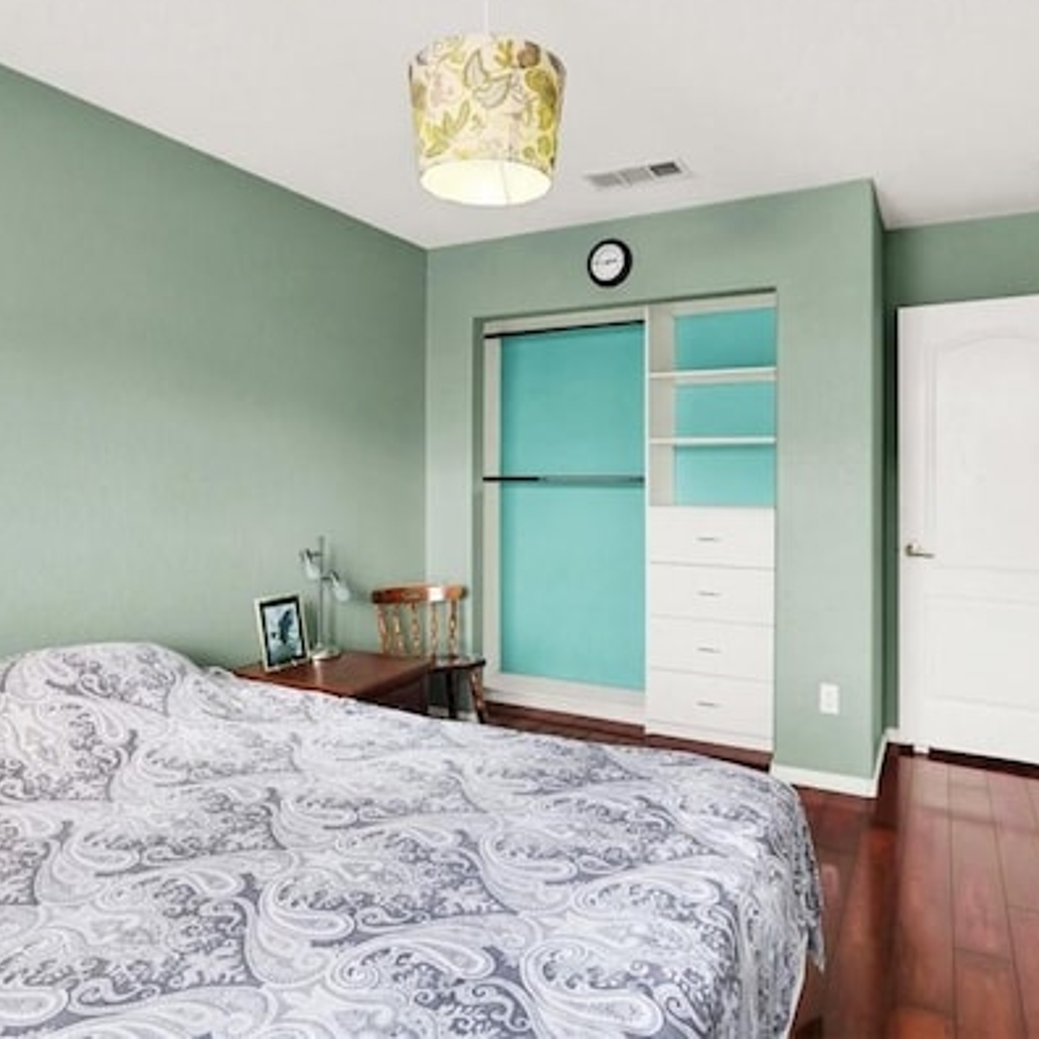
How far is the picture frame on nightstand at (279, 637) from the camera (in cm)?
316.2
